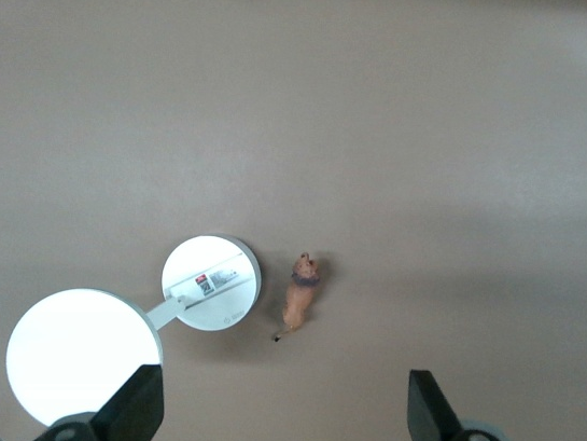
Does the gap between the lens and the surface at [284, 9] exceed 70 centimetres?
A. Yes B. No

B

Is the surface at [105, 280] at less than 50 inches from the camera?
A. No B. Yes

B

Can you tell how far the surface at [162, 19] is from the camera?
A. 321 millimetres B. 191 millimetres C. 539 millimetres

C

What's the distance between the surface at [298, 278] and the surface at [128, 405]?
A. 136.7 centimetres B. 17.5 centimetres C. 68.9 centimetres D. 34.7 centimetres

D

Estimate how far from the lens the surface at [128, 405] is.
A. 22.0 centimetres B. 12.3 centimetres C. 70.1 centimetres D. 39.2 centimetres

B

